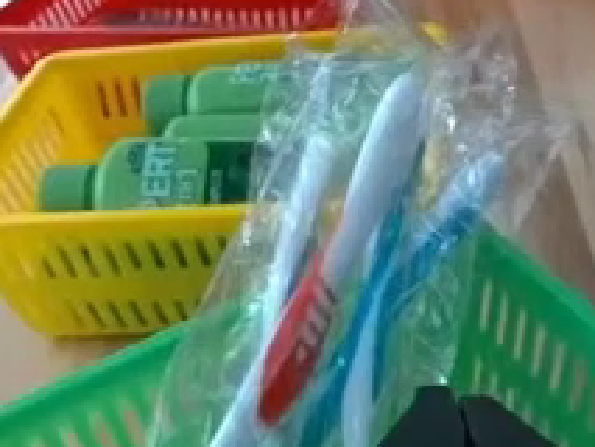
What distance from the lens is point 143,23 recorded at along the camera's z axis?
54.2 centimetres

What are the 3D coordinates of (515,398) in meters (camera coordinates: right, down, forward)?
(0.064, 0.051, 0.259)

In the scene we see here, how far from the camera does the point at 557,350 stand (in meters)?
0.237

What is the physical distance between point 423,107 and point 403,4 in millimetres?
349

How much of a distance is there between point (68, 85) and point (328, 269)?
23.5 centimetres

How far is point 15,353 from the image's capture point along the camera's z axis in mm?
354

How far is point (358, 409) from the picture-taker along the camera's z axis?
8.25 inches

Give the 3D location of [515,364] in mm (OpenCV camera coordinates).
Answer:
(63, 41, 255)

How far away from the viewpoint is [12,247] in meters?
0.321

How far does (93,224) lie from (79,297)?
0.132 feet

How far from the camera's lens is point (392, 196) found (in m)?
0.230

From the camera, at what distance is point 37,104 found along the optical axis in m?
0.393

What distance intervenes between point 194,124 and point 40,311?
90 millimetres

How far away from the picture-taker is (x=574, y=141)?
0.408 m

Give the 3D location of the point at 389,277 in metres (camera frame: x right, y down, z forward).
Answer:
(0.023, 0.014, 0.225)

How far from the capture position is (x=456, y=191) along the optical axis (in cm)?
24.4
